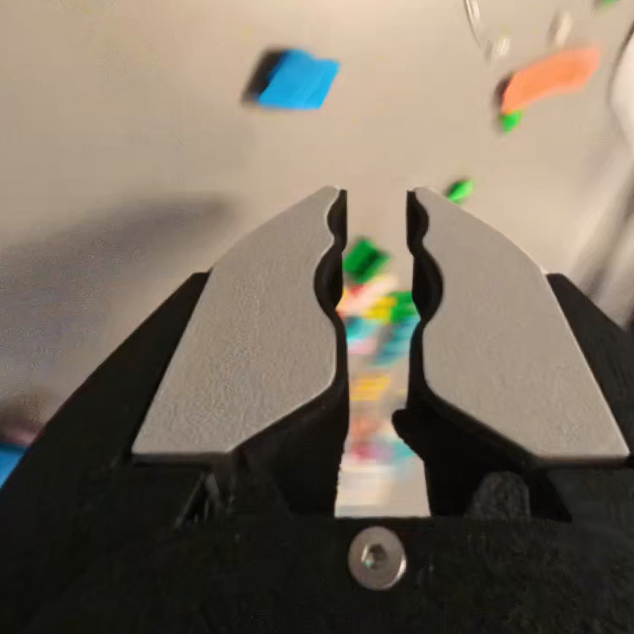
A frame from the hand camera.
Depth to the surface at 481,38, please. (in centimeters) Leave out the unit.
17.7
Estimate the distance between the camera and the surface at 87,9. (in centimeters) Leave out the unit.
10.2
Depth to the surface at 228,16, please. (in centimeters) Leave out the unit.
11.9
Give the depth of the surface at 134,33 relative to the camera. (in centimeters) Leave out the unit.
11.0
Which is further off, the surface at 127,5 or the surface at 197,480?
surface at 127,5
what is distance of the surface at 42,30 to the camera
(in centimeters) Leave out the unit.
10.1
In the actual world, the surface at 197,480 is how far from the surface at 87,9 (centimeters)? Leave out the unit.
10.0
